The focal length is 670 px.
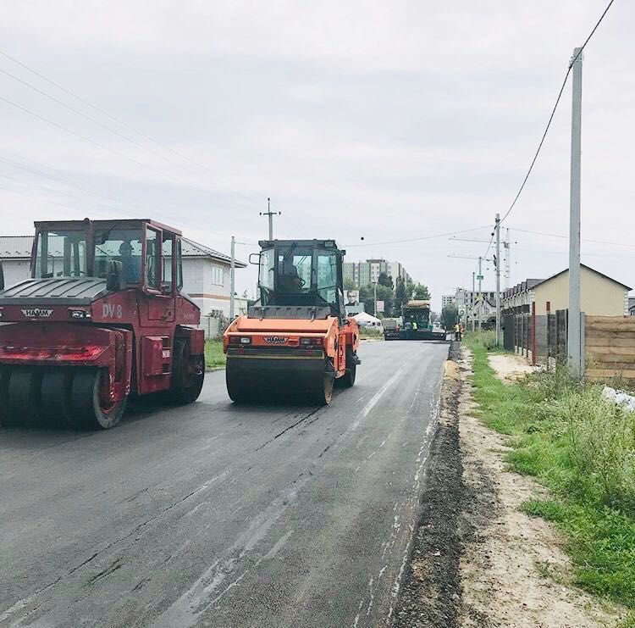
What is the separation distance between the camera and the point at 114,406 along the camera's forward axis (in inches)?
382

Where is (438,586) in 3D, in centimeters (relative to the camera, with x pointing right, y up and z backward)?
(77, -175, -432)

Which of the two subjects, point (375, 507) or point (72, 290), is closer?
point (375, 507)

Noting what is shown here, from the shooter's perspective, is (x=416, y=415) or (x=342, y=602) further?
(x=416, y=415)

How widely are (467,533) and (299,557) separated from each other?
146cm

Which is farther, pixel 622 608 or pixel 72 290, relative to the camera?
pixel 72 290

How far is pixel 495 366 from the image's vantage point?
76.4 feet

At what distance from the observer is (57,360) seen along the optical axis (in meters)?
8.88

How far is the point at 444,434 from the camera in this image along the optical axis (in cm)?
982

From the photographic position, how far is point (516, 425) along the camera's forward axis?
10.5 m

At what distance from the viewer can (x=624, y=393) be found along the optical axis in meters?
11.2

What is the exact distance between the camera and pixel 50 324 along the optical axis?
9.23 metres

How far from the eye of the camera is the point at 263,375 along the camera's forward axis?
11797mm

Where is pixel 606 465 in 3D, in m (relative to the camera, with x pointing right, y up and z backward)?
(2.71, -1.42, -6.32)

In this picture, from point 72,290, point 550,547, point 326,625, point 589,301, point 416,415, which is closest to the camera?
point 326,625

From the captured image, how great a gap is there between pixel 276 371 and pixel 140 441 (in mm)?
3466

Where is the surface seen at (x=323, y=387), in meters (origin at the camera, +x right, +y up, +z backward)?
(0.10, -1.30, -11.92)

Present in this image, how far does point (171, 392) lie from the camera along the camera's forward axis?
40.3 feet

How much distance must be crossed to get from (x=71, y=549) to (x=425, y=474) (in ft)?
12.7

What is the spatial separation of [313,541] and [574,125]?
10930 mm

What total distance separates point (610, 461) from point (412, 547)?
252cm

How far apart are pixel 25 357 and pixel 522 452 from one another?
21.4 ft

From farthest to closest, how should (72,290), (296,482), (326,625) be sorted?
1. (72,290)
2. (296,482)
3. (326,625)
